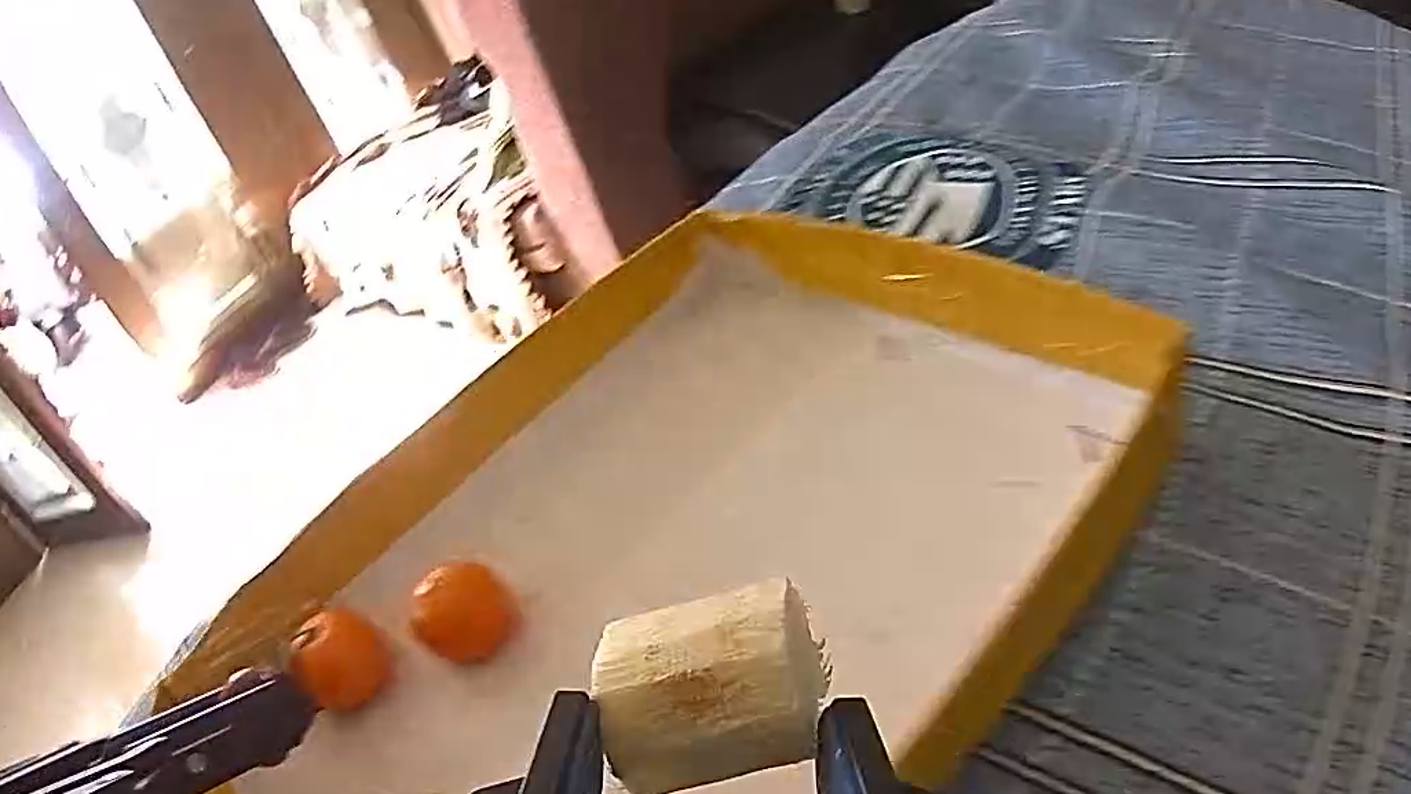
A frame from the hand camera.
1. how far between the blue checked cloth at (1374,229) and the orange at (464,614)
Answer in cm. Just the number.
39.9
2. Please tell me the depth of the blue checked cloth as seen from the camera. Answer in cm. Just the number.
26.5
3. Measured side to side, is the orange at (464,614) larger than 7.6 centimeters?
No
